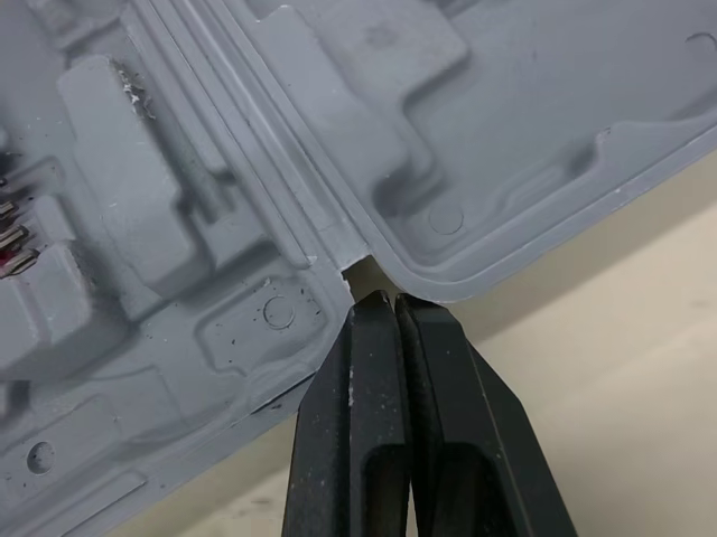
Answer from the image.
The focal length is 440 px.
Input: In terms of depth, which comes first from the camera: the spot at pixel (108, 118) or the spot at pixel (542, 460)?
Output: The spot at pixel (542, 460) is closest.
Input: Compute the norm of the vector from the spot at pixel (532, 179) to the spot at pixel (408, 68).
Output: approx 3.9 cm
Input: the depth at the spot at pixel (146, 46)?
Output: Around 10.8 cm.
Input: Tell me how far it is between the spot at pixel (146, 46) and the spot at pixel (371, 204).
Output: 7.1 cm
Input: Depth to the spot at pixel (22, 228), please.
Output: Maybe 11.1 cm.
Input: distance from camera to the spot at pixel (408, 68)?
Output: It's 10.4 cm away.
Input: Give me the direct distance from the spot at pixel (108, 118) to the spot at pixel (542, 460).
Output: It's about 11.9 cm.
